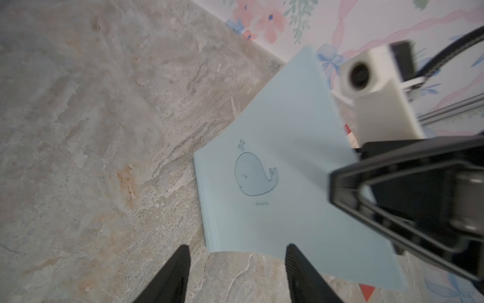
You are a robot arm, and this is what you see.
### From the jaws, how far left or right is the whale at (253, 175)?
Approximately 16 millimetres right.

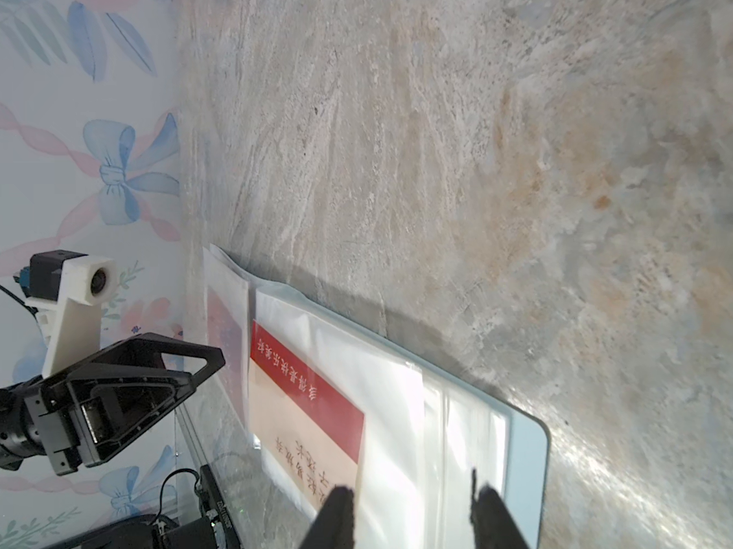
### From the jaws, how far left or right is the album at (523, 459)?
Approximately 41 millimetres right.

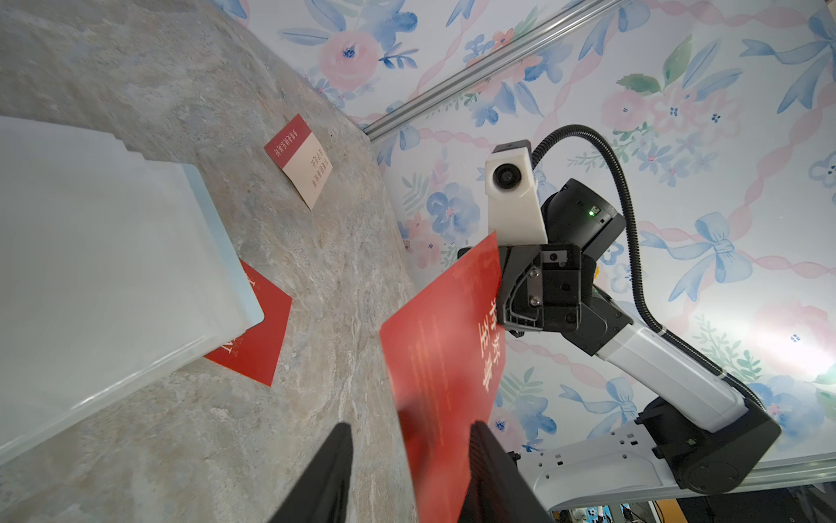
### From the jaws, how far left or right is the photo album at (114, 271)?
Approximately 190 millimetres left.

